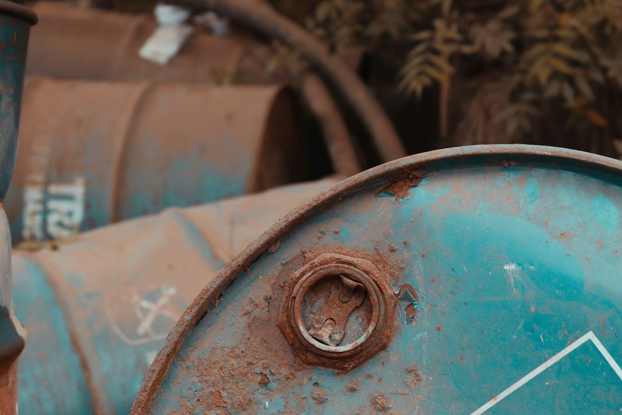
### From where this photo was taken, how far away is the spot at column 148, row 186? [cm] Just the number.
190

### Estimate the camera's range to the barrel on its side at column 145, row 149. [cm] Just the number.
192

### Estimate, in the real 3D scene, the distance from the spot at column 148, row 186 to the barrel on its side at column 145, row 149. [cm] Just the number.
7

